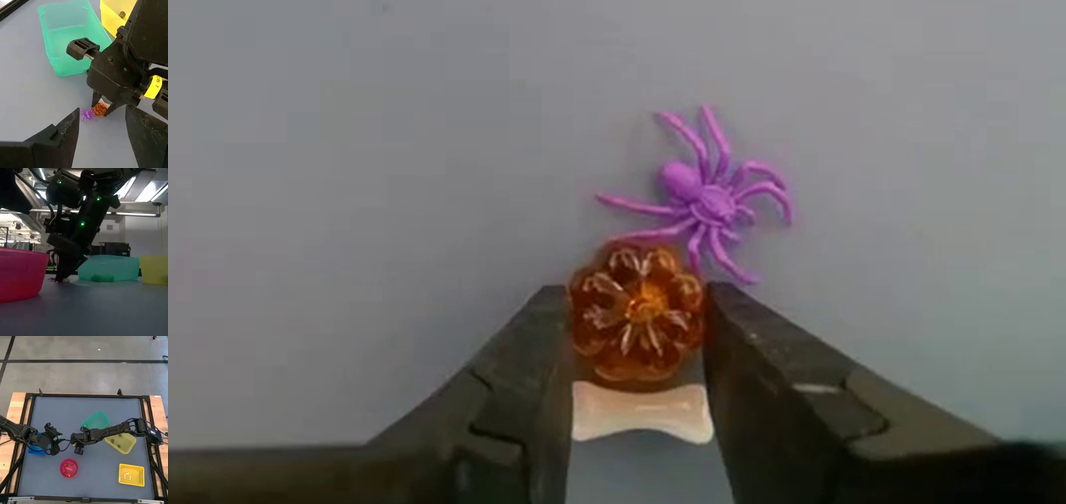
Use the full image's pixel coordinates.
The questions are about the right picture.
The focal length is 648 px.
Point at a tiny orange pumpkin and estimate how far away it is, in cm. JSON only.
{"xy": [637, 306], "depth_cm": 10.1}
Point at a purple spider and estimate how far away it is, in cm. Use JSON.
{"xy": [709, 197], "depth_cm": 11.0}
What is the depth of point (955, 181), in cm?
11.5
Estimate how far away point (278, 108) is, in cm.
10.9
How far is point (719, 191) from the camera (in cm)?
11.0
